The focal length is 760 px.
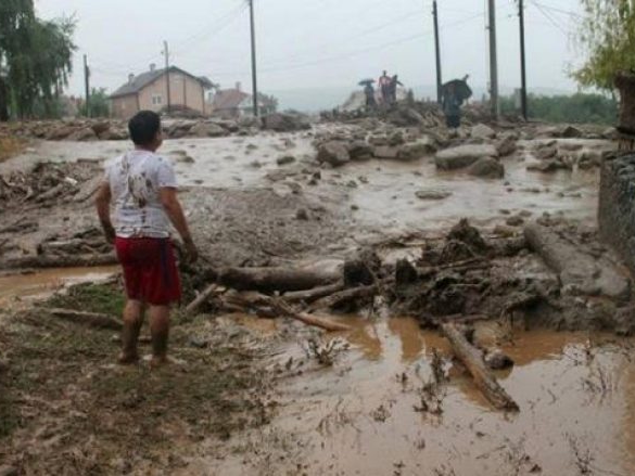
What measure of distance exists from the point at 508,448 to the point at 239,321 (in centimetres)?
344

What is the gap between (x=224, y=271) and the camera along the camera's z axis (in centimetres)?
788

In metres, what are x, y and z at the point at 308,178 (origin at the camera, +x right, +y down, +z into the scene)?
(-0.18, -1.24, 15.89)

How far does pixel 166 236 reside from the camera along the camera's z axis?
521 centimetres

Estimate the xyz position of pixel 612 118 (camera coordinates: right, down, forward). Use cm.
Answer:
(1560, -631, 4022)

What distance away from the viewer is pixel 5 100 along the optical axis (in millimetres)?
36931

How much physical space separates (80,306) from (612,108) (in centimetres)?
4154

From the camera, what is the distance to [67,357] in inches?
221

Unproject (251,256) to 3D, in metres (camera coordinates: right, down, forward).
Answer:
(-0.81, 0.23, 9.37)

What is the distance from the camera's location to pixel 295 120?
3104 centimetres

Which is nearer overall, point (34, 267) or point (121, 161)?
point (121, 161)

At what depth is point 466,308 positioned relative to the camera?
6904 millimetres

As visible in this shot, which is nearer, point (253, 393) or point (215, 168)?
point (253, 393)

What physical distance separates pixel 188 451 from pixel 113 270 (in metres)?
5.05

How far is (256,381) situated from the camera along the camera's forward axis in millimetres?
5429

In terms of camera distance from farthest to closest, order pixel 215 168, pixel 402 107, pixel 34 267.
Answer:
1. pixel 402 107
2. pixel 215 168
3. pixel 34 267

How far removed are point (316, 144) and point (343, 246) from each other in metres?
10.6

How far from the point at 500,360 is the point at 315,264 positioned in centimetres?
362

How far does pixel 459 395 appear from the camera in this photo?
198 inches

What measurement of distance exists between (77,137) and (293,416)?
74.1 feet

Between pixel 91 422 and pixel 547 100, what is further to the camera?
pixel 547 100

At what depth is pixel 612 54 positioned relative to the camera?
2207 cm

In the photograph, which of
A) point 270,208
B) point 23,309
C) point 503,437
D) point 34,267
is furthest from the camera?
point 270,208
